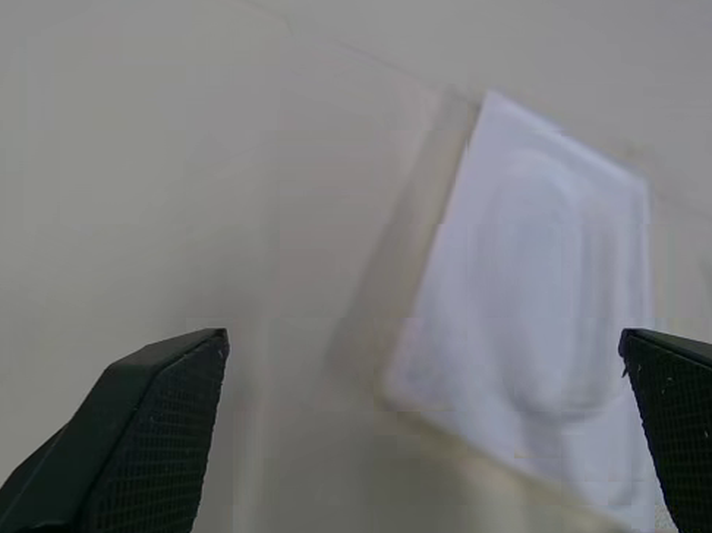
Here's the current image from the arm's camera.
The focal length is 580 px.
distance camera the surface at x=245, y=409
12.7 cm.
Does the surface at x=693, y=355 sit beyond the 16 cm mark from the camera? (Y/N)
N.
Quick check: how far is the surface at x=498, y=450 from the surface at x=693, y=355?
7.5 cm.
For the surface at x=188, y=397 and the surface at x=443, y=229, which is farther from the camera?
The surface at x=443, y=229.
Estimate depth: the surface at x=334, y=248.
16.6 cm.
